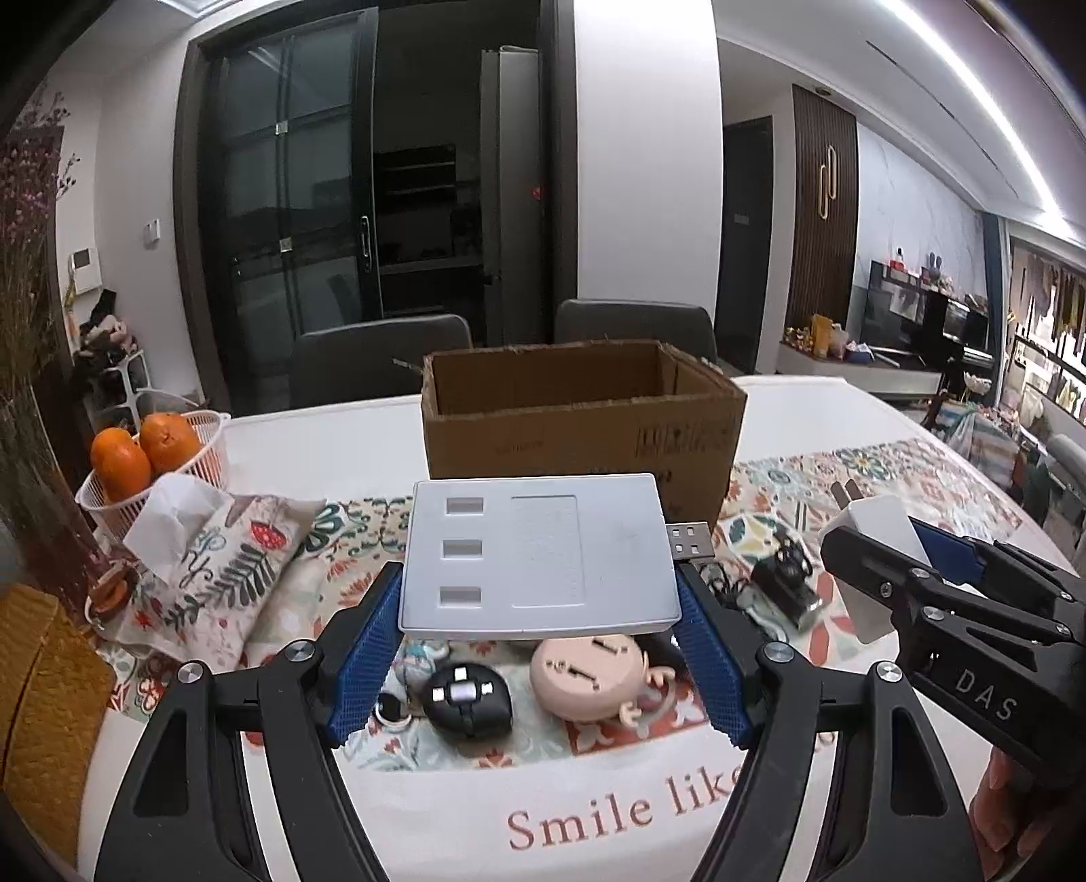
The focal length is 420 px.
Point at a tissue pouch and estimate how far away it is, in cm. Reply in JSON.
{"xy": [225, 563], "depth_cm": 25.2}
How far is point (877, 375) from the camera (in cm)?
218.6
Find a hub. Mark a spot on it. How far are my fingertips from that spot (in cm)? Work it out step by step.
Where the fingertips would meet: at (537, 570), depth ~ 13.1 cm
Hub: at (535, 555), depth ~ 10.6 cm
Ahead = object depth - fingertip depth = 10.6 - 13.1 = -2.5 cm
Right of the fingertips ~ 0.0 cm
Down from the fingertips ~ -1.0 cm
Straight-line distance = sqrt(ahead**2 + right**2 + down**2) = sqrt((-2.5)**2 + 0.0**2 + (-1.0)**2) = 2.7 cm
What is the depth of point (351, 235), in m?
1.244
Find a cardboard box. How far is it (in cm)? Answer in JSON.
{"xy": [577, 434], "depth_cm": 25.0}
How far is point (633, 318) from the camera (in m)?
0.848
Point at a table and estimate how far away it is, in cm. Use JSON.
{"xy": [326, 434], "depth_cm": 55.6}
